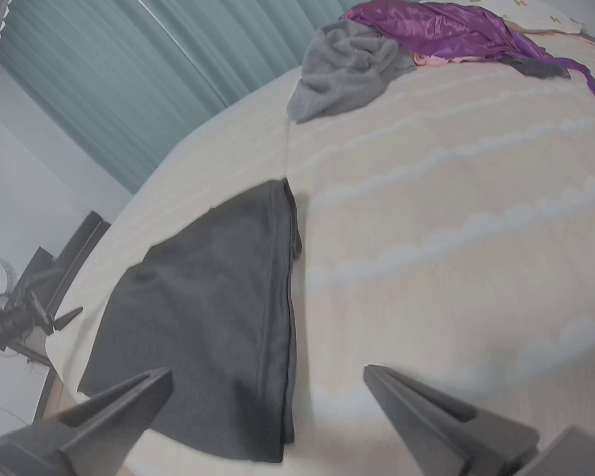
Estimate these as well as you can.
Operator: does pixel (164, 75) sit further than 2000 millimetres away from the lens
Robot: nope
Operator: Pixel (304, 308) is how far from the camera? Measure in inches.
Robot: Pixel (304, 308) sits about 5.4 inches away.
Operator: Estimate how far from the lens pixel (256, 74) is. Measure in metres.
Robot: 1.296 metres, roughly.
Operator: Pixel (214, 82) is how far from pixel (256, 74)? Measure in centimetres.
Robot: Just about 30.1 centimetres.
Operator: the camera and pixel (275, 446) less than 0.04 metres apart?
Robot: nope
